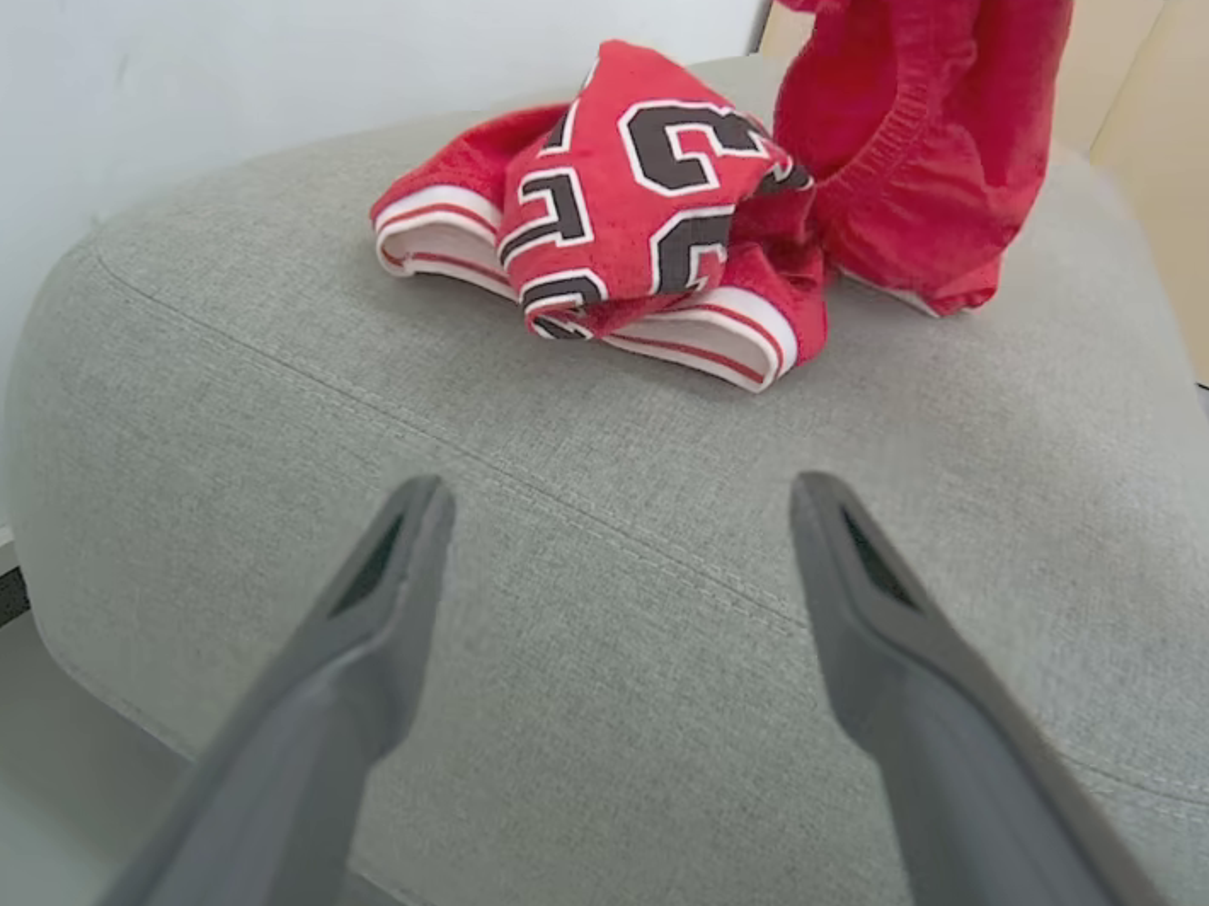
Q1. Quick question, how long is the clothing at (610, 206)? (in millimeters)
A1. Around 156 millimetres.

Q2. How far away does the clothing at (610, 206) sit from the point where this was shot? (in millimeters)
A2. Around 263 millimetres.

